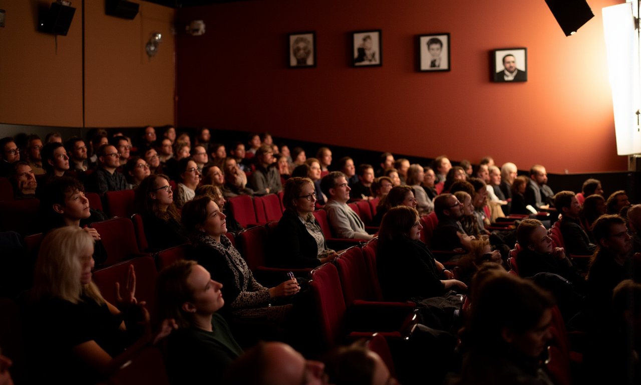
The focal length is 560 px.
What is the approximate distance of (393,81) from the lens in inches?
337

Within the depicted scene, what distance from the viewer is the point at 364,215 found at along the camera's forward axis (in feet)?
16.4

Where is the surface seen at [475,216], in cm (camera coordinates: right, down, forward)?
(127, 20, 462)

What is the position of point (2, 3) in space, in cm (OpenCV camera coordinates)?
(-373, -221, 660)

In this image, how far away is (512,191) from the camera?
7016 millimetres

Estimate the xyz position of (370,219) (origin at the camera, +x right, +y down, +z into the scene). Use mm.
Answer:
(448, 241, 5051)

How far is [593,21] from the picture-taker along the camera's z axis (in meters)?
7.71

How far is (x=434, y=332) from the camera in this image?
7.64 feet

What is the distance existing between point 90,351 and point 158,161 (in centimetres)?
437

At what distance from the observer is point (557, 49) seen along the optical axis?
7.82 m

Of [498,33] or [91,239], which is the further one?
[498,33]

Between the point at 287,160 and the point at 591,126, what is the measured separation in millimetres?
4254

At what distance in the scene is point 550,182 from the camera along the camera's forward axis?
313 inches

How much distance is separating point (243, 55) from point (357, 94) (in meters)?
2.09

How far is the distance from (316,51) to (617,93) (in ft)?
14.2

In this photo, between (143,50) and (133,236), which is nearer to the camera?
(133,236)

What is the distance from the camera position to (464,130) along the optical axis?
8.33m

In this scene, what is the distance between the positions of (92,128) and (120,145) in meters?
2.23

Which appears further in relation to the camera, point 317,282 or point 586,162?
point 586,162

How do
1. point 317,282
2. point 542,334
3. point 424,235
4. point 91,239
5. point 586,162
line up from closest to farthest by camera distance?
point 542,334 → point 91,239 → point 317,282 → point 424,235 → point 586,162

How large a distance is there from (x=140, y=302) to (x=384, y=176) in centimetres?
377

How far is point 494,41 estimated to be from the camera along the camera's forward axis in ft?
26.3

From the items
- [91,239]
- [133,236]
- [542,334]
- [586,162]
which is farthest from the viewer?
[586,162]
